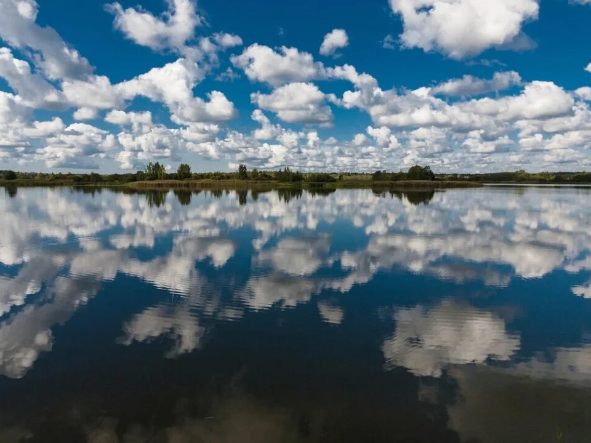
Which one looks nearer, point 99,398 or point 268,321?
point 99,398

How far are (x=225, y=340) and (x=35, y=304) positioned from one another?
298 inches

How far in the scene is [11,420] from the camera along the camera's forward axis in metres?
6.45

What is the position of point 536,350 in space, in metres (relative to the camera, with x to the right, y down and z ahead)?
(6.41, 3.45, 10.10)

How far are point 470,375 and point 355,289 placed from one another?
6.25 metres

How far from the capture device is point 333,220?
35.6 metres

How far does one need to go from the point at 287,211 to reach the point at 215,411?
37654 mm

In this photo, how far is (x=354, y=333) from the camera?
10607 mm

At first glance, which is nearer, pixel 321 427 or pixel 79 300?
pixel 321 427

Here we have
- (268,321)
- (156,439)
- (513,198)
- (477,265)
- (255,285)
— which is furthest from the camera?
(513,198)

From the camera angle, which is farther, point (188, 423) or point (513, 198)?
point (513, 198)

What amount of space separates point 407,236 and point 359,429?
2143cm

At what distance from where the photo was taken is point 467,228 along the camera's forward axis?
31.6 m

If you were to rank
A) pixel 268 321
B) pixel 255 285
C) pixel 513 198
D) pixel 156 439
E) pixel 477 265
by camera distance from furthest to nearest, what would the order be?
pixel 513 198
pixel 477 265
pixel 255 285
pixel 268 321
pixel 156 439

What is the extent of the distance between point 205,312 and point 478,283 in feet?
37.9

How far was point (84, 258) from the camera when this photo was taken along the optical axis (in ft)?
61.2

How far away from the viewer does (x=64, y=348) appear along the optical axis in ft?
30.1

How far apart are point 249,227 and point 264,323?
63.4 ft

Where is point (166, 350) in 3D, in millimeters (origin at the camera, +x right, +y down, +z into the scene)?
(-3385, 3378, 9251)

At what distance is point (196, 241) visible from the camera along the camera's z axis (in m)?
23.7

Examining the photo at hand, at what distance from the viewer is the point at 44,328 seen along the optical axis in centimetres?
1035

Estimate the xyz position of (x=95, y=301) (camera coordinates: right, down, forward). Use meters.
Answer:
(-7.26, 2.89, 12.62)

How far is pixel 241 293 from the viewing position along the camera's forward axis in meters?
13.7
